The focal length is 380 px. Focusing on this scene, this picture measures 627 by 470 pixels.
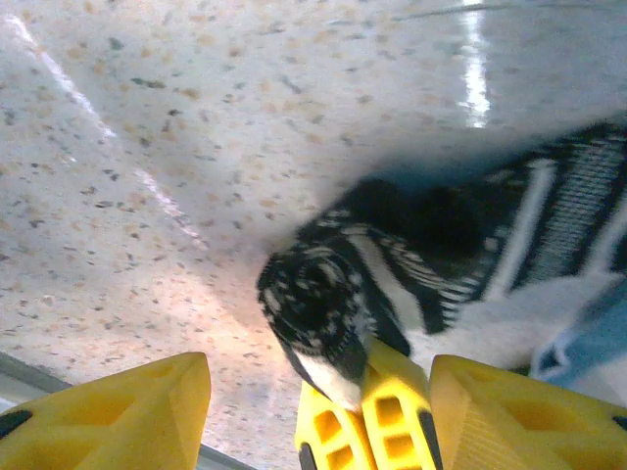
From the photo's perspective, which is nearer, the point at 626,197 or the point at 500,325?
the point at 626,197

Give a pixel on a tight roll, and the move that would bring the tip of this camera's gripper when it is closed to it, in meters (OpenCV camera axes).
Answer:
[318, 293], offset (0.000, -0.016, 0.028)

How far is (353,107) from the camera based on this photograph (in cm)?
10.7

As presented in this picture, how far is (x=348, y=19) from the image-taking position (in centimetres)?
9.2

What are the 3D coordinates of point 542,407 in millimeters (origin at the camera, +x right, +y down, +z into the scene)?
(42, 32, 69)

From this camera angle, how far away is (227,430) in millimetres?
231

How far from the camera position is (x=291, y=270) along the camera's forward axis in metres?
0.12

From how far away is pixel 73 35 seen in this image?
0.08 metres

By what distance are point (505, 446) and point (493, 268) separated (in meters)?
0.11

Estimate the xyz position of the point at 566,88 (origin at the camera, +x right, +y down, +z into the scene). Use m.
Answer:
(0.081, -0.047, 0.120)

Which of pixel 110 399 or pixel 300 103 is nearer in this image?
pixel 110 399

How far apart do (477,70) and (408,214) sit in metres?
0.05

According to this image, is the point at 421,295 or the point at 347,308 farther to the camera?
the point at 421,295

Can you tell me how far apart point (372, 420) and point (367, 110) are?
10.9 cm

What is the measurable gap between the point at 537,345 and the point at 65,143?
285 millimetres

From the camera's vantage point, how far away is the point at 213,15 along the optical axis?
0.08 m

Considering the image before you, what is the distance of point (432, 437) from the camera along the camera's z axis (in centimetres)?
13.6

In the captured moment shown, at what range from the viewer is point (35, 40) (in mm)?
80
